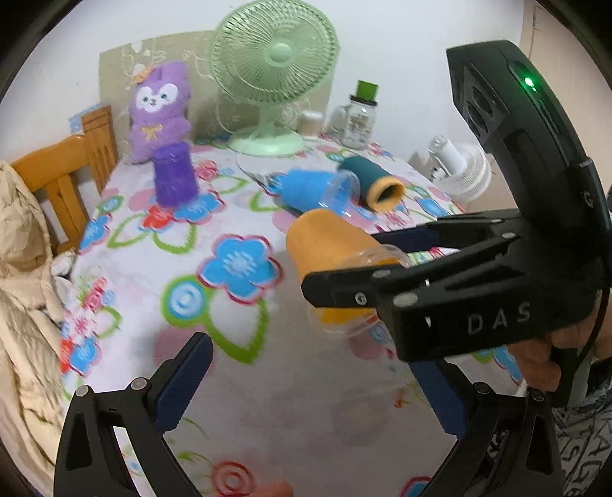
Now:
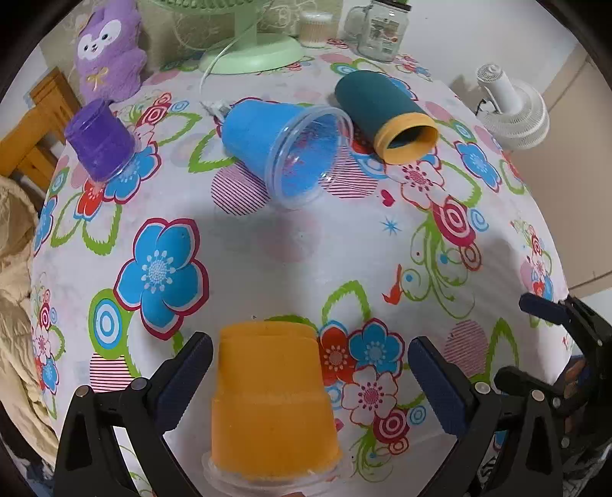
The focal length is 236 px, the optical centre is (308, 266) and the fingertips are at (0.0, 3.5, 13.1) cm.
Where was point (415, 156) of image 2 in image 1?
[391, 207]
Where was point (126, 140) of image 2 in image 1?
[195, 182]
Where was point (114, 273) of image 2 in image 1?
[194, 265]
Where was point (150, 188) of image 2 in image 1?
[222, 217]
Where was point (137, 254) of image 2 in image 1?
[219, 254]
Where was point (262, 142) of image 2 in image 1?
[317, 189]
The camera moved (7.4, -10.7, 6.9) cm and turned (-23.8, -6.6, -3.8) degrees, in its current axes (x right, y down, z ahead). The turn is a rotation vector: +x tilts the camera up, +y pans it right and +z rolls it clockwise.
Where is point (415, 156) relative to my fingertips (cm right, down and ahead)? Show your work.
In image 1: (391, 207)
Lens distortion: too large to triangulate
Estimated depth ≈ 20.2 cm
Right of the camera ≈ 10.9 cm
Down from the camera ≈ -11.2 cm
From the fingertips = (right, down, depth) − fingertips = (10.9, -11.2, 20.2) − (0.0, 3.5, 13.1) = (10.9, -14.7, 7.1) cm
Between the fingers? no
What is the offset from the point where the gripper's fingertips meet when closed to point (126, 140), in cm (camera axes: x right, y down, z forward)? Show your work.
In image 1: (195, 182)
Lens distortion: too large to triangulate
Estimated depth ≈ 16.2 cm
Right of the camera ≈ -19.0 cm
Down from the camera ≈ -13.2 cm
From the fingertips = (right, down, depth) − fingertips = (-19.0, -13.2, 16.2) − (0.0, 3.5, 13.1) = (-19.0, -16.7, 3.1) cm
Between the fingers? no
